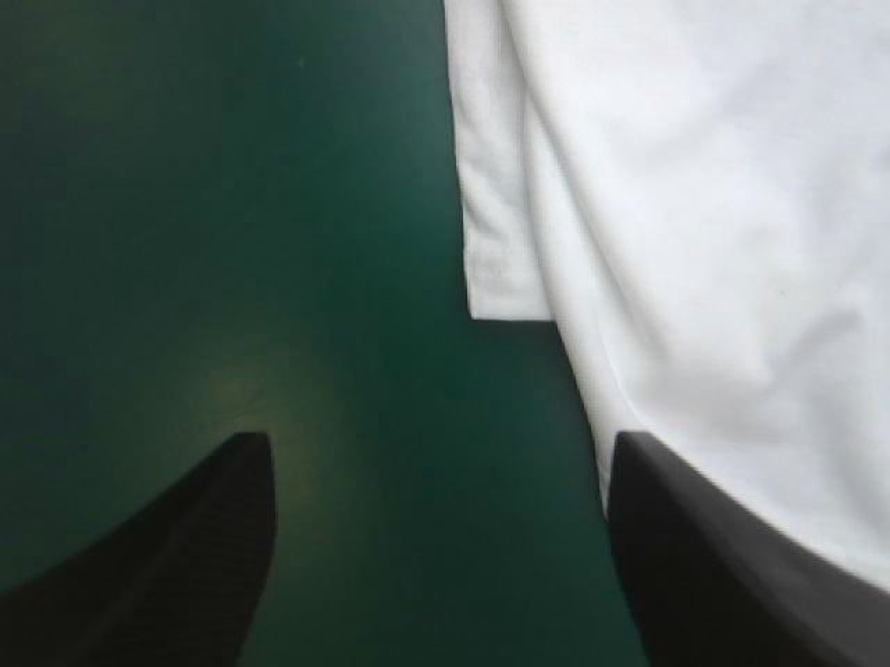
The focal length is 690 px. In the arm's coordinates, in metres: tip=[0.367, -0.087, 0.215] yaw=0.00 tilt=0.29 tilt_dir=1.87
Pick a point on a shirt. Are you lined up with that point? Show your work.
Shirt: at (501, 264)
Where the gripper would land: (475, 354)
Offset right in the image ≈ 0.010 m
Offset up in the image ≈ 0.033 m
Image right, in the arm's axes = (cos(yaw), sin(yaw)) = (cos(0.00), sin(0.00)) = (1.000, 0.000)
Image up, in the arm's axes = (-sin(yaw), cos(yaw)) = (0.000, 1.000)
Move = offset right · image right + offset up · image up = 0.010 · (1.000, 0.000) + 0.033 · (0.000, 1.000) = (0.010, 0.033) m
Goal = tip + move = (0.367, -0.087) + (0.010, 0.033) = (0.377, -0.054) m
Length of the move = √(0.010² + 0.033²) = 0.034 m
Lined up (within 0.02 m)? 0.034 ≥ 0.02, so no
